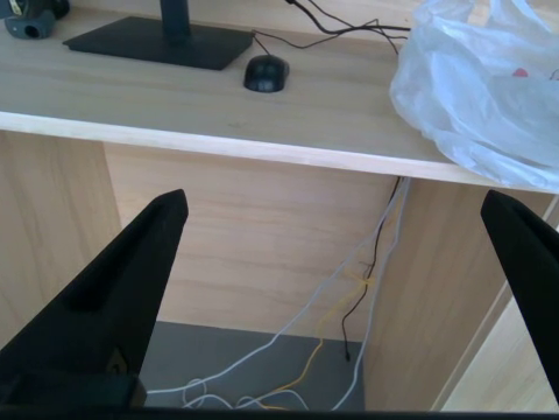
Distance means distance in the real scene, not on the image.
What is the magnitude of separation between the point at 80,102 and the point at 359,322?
3.281ft

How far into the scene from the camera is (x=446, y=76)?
325 mm

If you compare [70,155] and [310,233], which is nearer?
[70,155]

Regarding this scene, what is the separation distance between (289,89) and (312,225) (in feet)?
1.833

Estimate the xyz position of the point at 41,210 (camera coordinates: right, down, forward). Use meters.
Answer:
(-0.470, 0.001, 0.785)

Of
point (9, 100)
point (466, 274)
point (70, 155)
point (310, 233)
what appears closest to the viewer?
point (9, 100)

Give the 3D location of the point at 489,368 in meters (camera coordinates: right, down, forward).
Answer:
(0.293, 0.220, 0.497)

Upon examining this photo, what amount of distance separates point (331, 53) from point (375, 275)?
624 mm

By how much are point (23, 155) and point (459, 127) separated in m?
0.742

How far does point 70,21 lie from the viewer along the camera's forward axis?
0.664 meters

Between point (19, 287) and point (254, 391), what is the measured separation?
68.6cm

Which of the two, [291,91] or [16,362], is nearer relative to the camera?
[16,362]

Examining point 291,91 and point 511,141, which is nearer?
point 511,141

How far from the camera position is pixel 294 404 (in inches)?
43.38

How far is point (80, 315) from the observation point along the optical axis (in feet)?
0.263

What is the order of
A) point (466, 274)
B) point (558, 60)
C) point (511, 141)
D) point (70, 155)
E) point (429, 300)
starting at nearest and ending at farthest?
point (511, 141) < point (558, 60) < point (466, 274) < point (429, 300) < point (70, 155)

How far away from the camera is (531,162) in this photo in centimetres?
27.2

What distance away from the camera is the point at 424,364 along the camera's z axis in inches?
25.78

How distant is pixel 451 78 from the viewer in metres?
0.321

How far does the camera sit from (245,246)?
41.81 inches

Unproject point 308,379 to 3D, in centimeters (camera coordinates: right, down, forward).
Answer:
(9.0, 51.8, 114.3)

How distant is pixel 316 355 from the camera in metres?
1.184

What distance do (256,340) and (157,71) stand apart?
0.954 m
